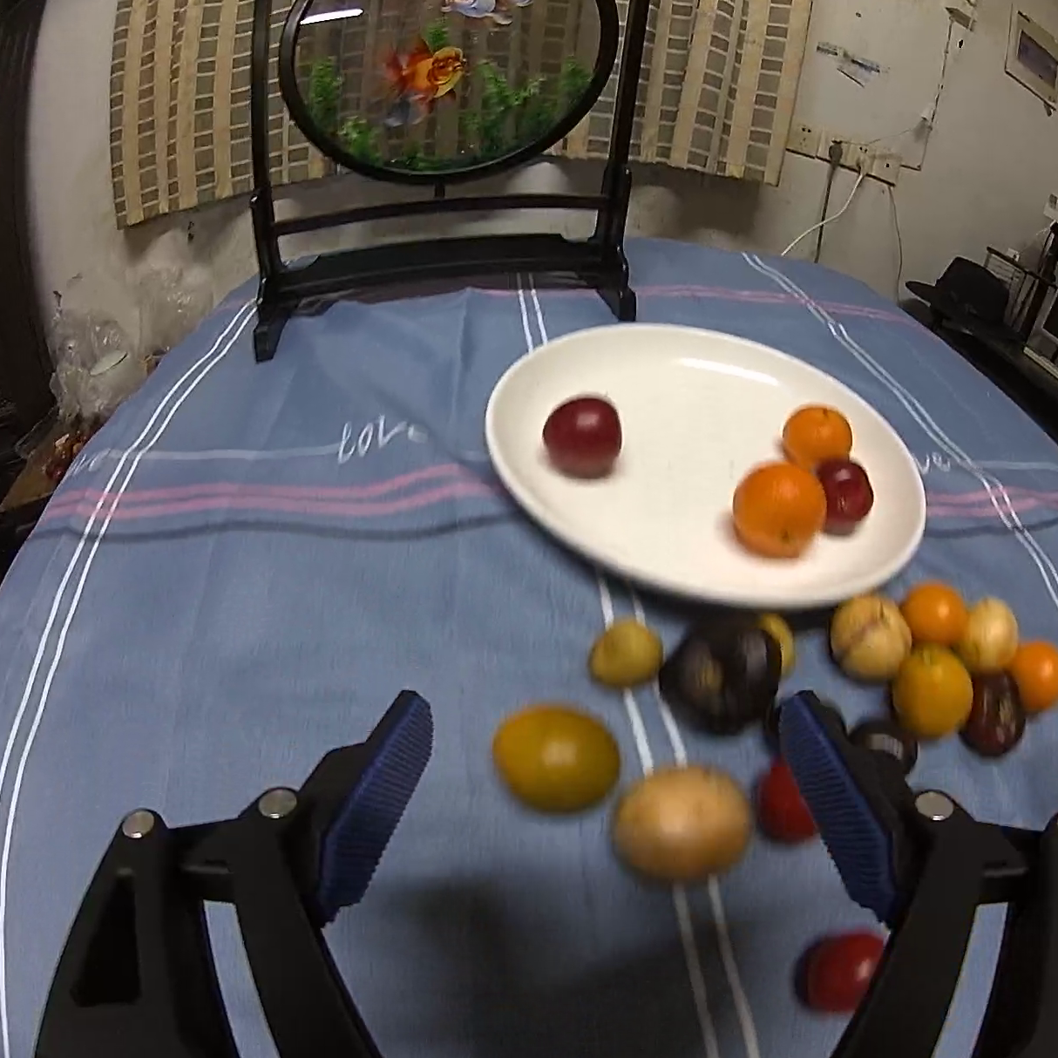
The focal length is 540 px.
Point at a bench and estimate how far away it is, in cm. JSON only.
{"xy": [169, 611], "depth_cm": 19.6}
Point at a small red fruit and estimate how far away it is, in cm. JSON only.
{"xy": [783, 803], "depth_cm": 15.7}
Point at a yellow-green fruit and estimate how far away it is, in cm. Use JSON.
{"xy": [557, 756], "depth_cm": 15.5}
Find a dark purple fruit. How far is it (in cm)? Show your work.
Position in the image: (722, 672)
Edges: (689, 715), (766, 631)
Apparent span = sqrt((766 - 689)**2 + (715 - 631)**2) = 114 px
Actual span ~ 4.2 cm
Distance = focal length * actual span / apparent span = 540 * 4.2 / 114 = 19.9 cm
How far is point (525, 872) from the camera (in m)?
0.15
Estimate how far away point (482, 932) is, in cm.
13.7
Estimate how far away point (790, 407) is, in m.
0.36
